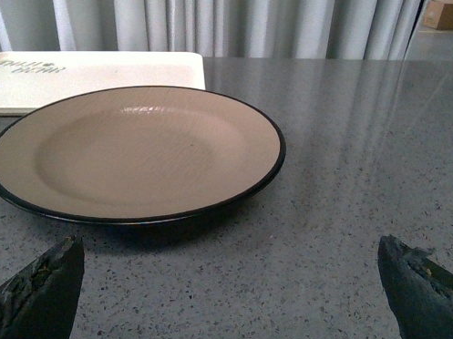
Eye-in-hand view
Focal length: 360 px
[INFO] the plate at pixel column 143, row 155 lateral side: left
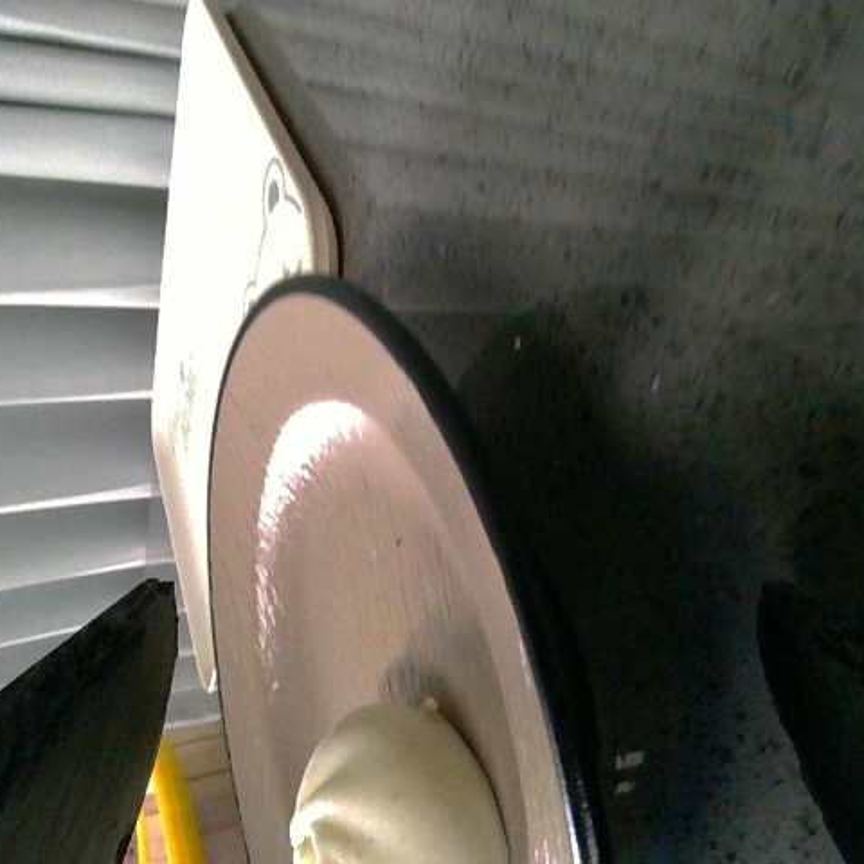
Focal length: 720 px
[INFO] the plate at pixel column 373, row 584 lateral side: left
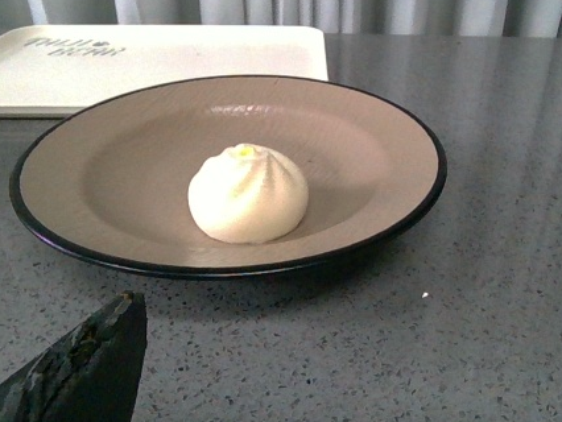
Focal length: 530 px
[INFO] the plate at pixel column 98, row 189 lateral side: left
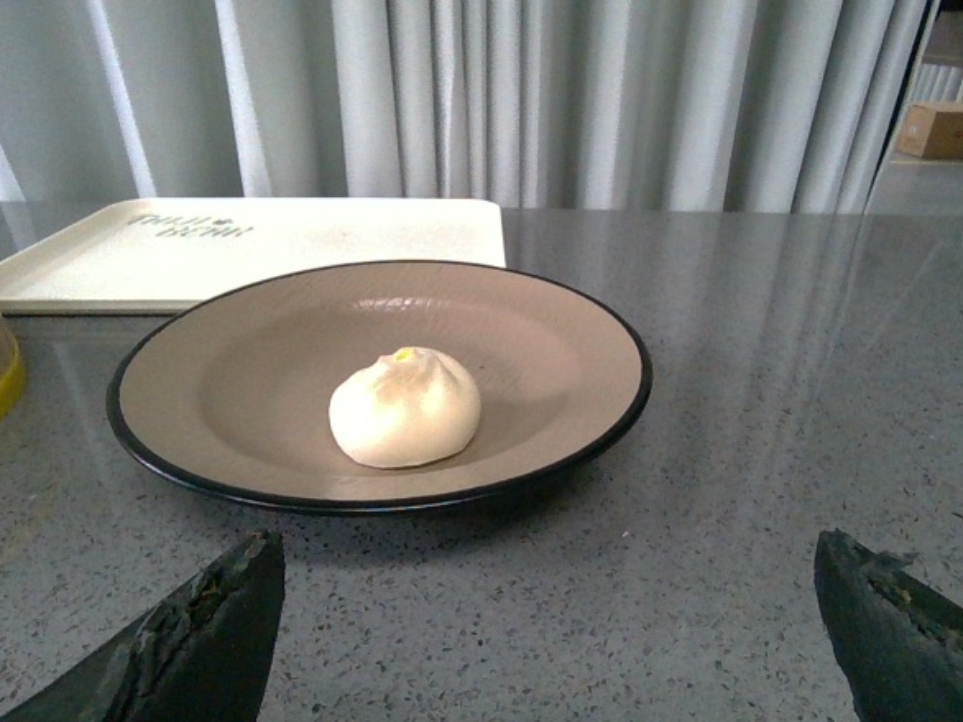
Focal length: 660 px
[INFO] the plate at pixel column 221, row 395 lateral side: left
